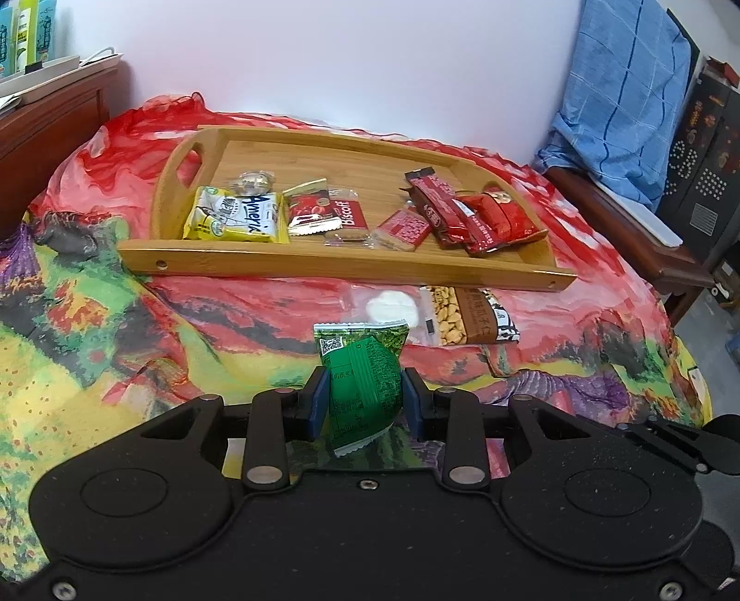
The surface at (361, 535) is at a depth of 0.046 m.
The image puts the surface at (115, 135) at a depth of 0.389 m.
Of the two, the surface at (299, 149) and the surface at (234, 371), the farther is the surface at (299, 149).
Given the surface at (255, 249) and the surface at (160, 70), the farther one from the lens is the surface at (160, 70).
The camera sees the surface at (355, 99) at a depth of 0.608 m.
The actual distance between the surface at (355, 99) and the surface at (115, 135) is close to 0.450 m.
